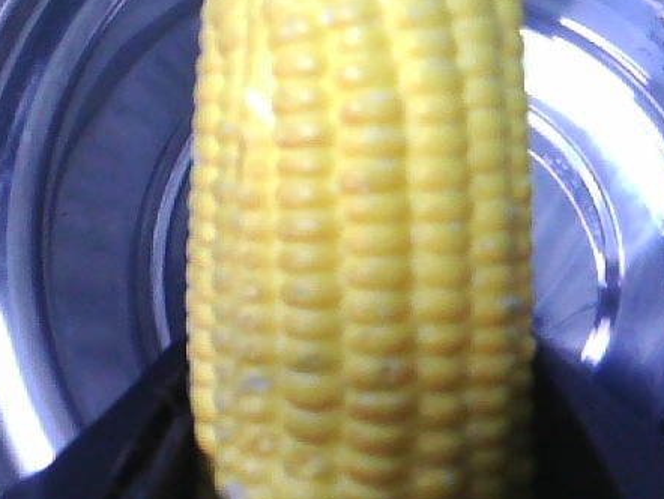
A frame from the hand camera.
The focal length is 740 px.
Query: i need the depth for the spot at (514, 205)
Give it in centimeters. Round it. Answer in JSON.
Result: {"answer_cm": 9}
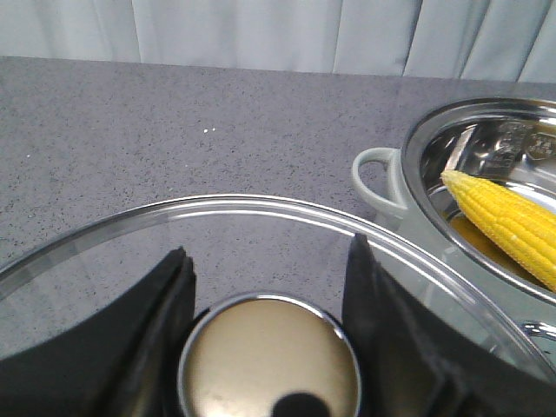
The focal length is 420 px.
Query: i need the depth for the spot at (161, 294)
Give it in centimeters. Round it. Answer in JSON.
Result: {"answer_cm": 9}
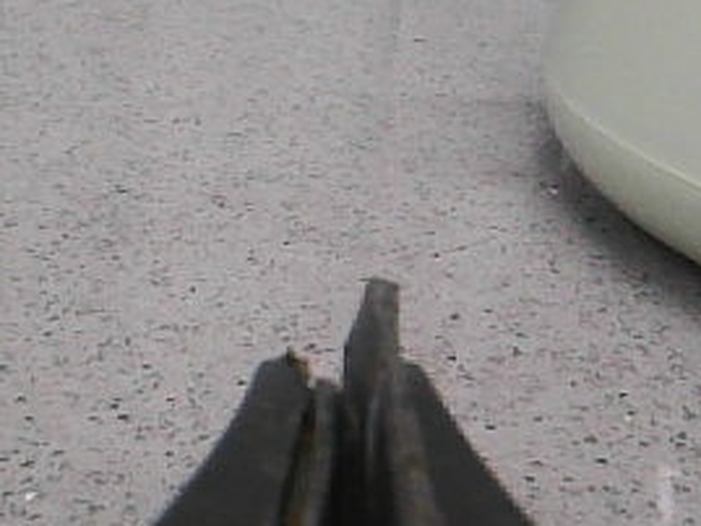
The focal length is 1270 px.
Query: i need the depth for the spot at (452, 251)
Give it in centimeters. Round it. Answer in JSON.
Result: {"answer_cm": 35}
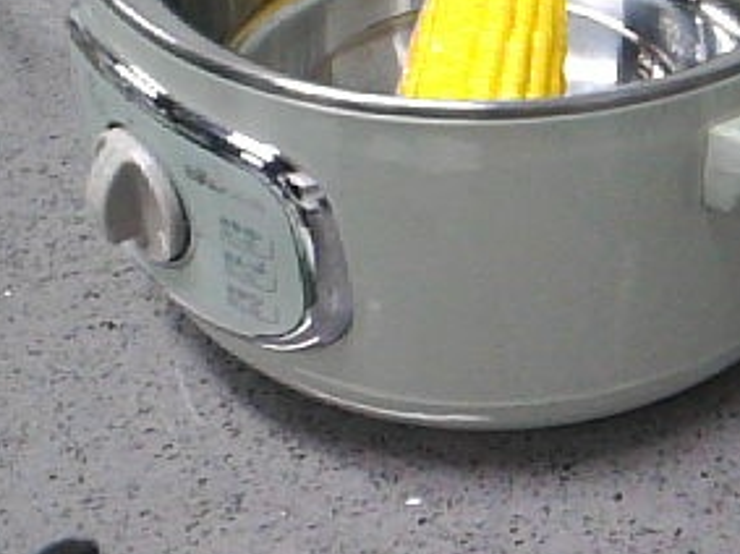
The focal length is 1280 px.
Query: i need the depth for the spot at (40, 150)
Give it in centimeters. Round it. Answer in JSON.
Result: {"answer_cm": 51}
